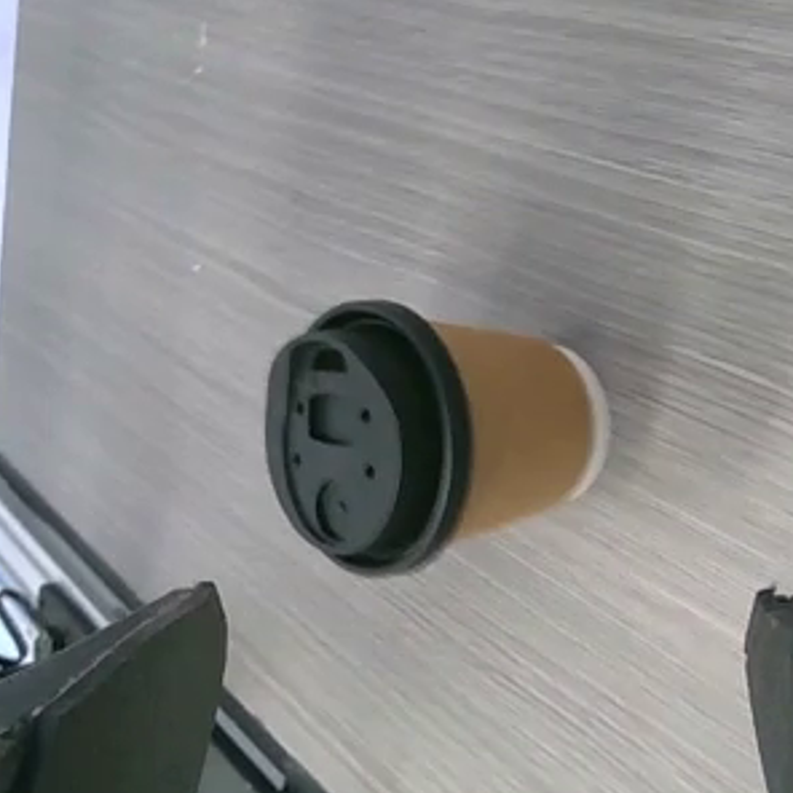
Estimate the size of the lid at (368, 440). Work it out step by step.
Real size ≈ 8.5 cm
Opposite edges: (368, 304), (368, 571)
Size in pixels = 571 - 304 = 267 px
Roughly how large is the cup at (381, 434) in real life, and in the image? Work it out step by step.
Real size ≈ 11.5 cm
Opposite edges: (273, 482), (573, 351)
Size in pixels = sqrt((573 - 273)^2 + (482 - 351)^2) = 327 px
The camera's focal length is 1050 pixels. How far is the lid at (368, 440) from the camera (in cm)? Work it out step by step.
Distance = focal length * real size / size in pixels = 1050 * 8.5 / 267 = 33.4 cm
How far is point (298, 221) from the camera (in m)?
0.501
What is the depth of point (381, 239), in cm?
46.0
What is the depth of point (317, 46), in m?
0.478
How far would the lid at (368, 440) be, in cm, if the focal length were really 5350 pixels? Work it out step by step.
Distance = focal length * real size / size in pixels = 5350 * 8.5 / 267 = 170.3 cm
